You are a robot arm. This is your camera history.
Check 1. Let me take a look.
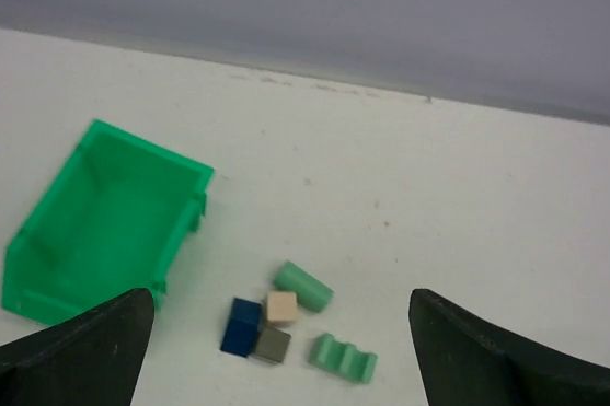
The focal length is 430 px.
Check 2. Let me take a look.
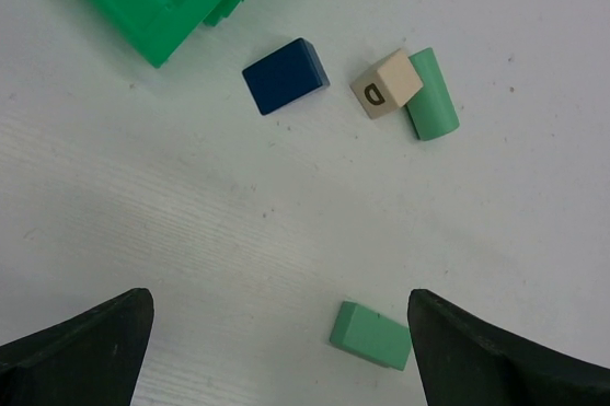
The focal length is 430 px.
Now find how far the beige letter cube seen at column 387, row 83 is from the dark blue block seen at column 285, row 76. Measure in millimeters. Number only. 69
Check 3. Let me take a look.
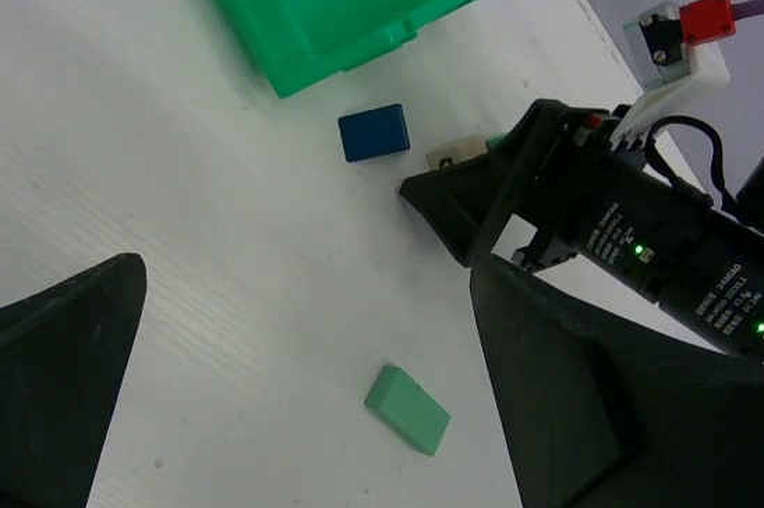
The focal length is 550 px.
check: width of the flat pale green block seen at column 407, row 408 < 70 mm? Yes
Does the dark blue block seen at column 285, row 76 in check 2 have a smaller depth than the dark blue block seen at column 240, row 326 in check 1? Yes
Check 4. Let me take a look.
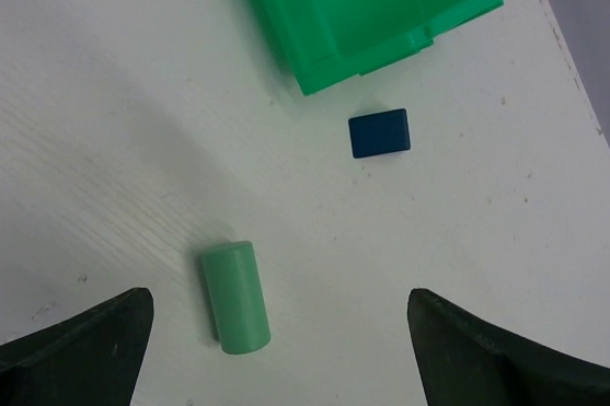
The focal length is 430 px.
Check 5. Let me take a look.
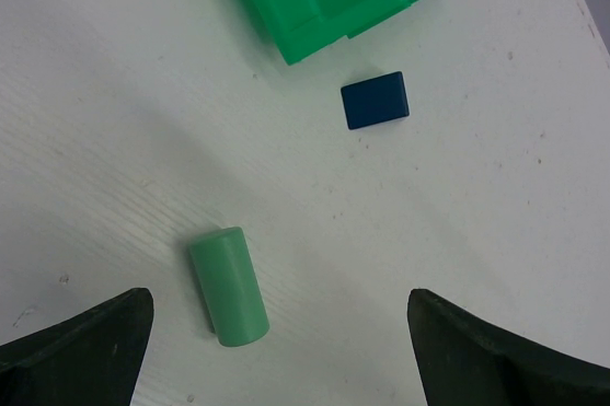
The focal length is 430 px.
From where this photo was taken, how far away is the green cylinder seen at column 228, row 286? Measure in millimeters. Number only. 215
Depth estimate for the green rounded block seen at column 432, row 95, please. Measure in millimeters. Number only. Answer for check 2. 292
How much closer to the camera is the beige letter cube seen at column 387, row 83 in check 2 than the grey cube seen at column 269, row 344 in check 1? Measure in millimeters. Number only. 127
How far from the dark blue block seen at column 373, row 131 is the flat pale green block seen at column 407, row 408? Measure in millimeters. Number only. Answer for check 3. 173
